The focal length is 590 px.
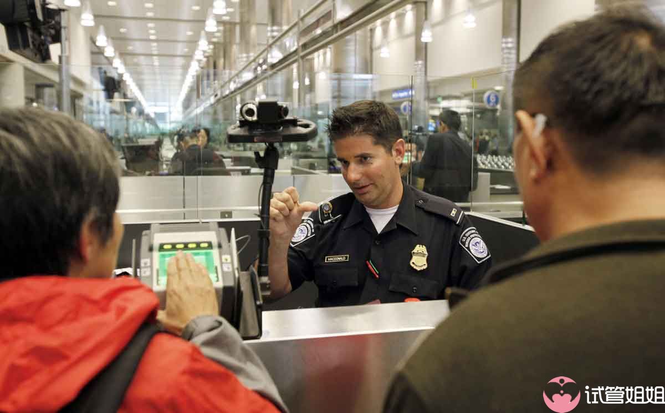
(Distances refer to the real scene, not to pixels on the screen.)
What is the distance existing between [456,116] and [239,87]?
22.2 feet

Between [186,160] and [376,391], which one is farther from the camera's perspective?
[186,160]

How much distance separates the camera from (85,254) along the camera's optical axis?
2.76 ft

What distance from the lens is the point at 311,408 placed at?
1188mm

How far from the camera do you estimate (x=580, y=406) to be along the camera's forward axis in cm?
53

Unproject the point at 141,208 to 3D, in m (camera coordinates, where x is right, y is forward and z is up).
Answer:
(-1.66, 5.10, -0.02)

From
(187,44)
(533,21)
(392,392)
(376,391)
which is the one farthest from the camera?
(187,44)

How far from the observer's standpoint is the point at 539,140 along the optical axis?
671 millimetres

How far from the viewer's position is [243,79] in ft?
41.8

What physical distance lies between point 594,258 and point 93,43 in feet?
64.9

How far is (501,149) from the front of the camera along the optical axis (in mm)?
4922

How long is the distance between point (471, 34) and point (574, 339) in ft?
34.2

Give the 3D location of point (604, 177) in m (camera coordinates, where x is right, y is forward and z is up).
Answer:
(0.29, 0.63, 0.03)

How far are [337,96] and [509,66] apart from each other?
12.8ft

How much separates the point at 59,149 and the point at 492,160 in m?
4.68

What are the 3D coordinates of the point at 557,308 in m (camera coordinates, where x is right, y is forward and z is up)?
(0.20, 0.53, -0.09)

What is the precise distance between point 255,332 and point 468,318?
649 mm

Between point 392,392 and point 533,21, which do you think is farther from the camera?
point 533,21

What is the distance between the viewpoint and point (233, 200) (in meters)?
5.41

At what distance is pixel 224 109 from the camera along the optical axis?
18.5 ft

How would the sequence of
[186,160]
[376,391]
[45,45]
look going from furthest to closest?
[186,160]
[45,45]
[376,391]

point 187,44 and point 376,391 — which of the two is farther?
point 187,44

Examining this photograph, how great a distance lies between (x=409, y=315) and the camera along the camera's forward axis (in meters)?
1.34
